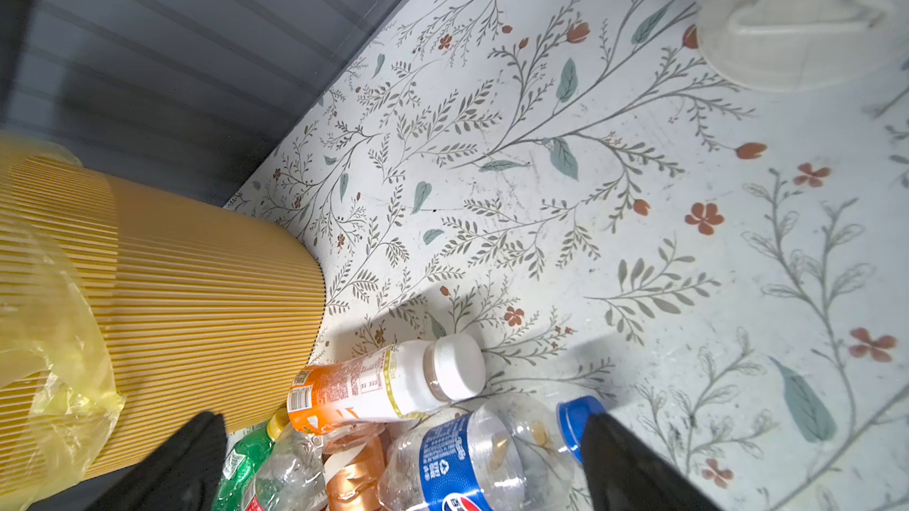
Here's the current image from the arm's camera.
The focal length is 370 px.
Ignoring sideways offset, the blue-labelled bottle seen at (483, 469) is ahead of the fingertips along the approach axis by 7 centimeters.
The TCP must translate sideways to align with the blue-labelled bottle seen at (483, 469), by 5 centimeters to the right.
